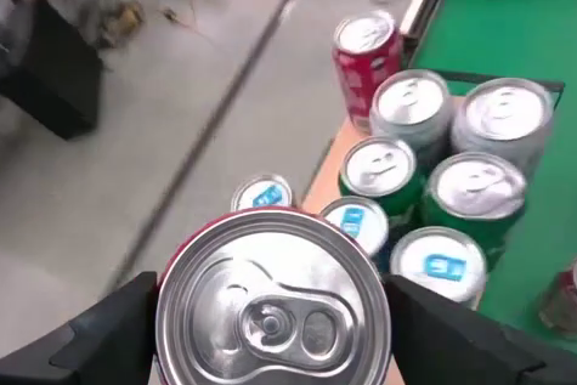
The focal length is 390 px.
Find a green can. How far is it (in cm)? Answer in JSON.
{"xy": [477, 186], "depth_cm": 26.4}
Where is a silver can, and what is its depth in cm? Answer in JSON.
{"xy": [436, 259], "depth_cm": 24.9}
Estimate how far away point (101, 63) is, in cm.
249.1
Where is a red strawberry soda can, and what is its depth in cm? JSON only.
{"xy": [367, 38], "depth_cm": 35.7}
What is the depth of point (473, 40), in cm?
62.1
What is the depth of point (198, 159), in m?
1.91
